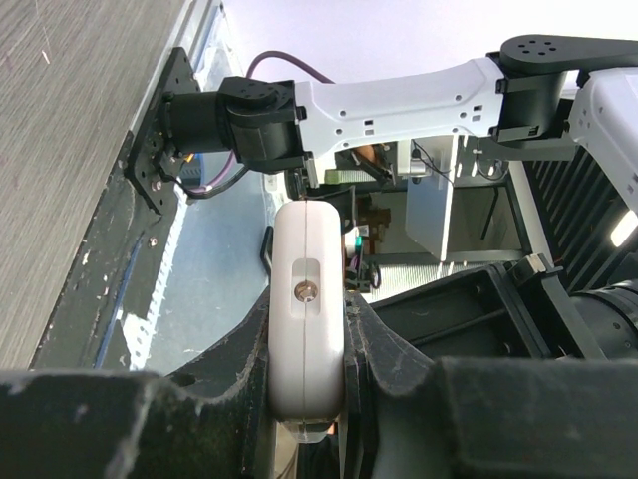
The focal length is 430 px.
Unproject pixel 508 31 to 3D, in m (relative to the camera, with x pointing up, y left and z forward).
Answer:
(0.327, -0.299, 0.670)

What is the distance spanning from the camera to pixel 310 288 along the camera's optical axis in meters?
0.098

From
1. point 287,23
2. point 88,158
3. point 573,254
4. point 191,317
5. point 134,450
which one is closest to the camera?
point 134,450

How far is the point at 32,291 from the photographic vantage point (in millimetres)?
273

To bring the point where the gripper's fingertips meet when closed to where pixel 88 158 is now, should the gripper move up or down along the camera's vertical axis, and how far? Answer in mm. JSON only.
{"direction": "up", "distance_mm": 81}

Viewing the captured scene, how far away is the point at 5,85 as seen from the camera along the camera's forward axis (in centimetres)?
25.9

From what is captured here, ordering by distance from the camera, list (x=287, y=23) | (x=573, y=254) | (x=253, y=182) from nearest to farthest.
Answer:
(x=287, y=23) < (x=253, y=182) < (x=573, y=254)

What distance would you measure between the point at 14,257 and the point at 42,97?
0.111 metres

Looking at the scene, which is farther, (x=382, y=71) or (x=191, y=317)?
(x=382, y=71)

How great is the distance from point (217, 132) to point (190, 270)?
17.1cm

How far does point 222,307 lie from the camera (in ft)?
2.023

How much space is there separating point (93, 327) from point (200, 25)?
0.432 meters

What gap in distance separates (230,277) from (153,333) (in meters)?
0.242

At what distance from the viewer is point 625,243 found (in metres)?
3.174

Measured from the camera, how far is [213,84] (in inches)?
23.87

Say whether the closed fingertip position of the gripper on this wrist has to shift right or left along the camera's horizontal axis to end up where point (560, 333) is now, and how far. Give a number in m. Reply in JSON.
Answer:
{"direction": "right", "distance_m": 0.109}

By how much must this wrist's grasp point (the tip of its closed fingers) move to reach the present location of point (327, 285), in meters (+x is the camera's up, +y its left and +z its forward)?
(0.008, -0.004, -0.050)

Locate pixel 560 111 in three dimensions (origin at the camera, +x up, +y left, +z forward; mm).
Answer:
(124, -235, 413)

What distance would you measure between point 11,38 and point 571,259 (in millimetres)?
4286

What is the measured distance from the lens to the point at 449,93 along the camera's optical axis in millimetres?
398

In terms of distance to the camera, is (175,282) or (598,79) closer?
(598,79)

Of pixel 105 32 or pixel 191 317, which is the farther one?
pixel 191 317

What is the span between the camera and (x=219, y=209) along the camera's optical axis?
621 millimetres

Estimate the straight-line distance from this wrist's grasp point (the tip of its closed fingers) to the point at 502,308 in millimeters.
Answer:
100

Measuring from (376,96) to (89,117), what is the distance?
250 millimetres

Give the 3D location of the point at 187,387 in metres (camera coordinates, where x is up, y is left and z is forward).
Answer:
(-0.023, 0.021, 0.068)

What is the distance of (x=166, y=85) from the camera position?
454mm
